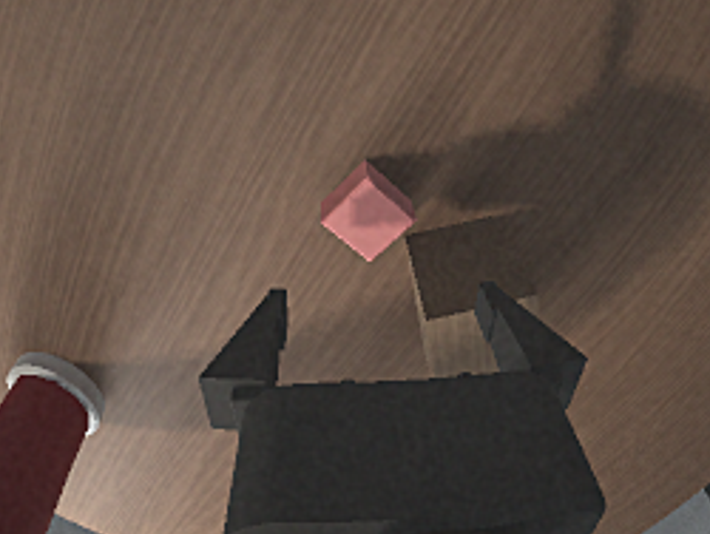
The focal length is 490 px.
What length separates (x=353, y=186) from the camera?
0.816 feet

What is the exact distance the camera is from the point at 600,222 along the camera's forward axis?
11.55 inches

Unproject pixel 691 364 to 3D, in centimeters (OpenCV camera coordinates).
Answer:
(32.1, 10.8, 38.8)

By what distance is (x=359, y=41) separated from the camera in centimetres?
22.6

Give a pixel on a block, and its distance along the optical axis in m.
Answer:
(367,211), 0.251 m

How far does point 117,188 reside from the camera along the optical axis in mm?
266

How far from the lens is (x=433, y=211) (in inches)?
11.11

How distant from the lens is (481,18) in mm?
221

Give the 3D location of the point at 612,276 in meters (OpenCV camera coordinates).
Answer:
(0.185, 0.013, 0.319)

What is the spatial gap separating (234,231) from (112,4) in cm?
14.9

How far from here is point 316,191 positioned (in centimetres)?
27.2

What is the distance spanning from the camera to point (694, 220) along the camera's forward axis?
0.298m

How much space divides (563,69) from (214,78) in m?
0.192

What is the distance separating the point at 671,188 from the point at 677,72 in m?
0.081
